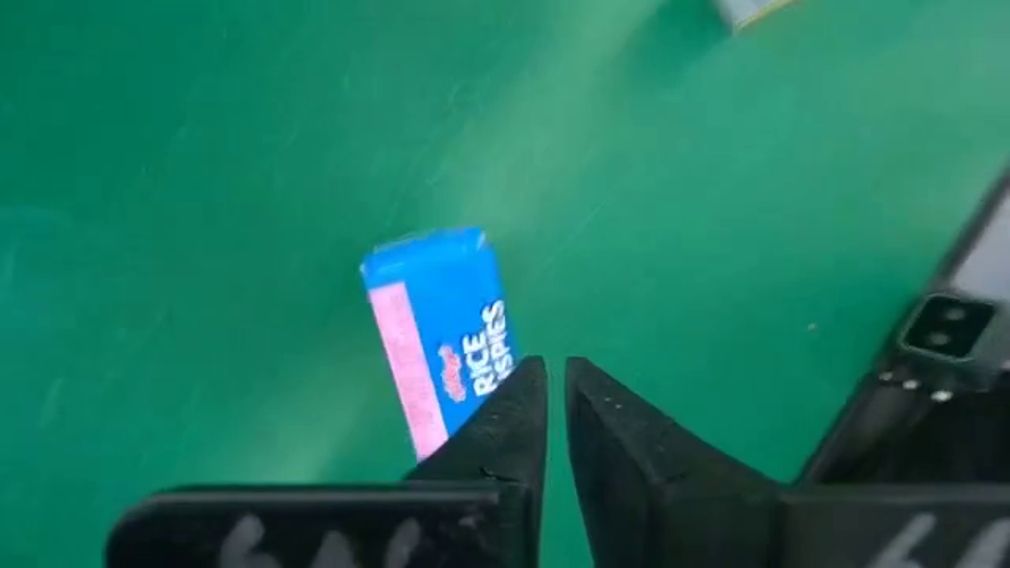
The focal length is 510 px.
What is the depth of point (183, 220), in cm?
24.3
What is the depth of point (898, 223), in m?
0.339
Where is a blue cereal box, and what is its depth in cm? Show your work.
Position in the image: (433, 284)
Endpoints: (387, 357), (508, 321)
Size in pixels = sqrt((508 - 387)**2 + (357 - 321)**2) = 126 px
Physical size ~ 3.7 cm
Depth = focal length * physical size / size in pixels = 510 * 3.7 / 126 = 15.0 cm
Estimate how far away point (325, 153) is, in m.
0.254
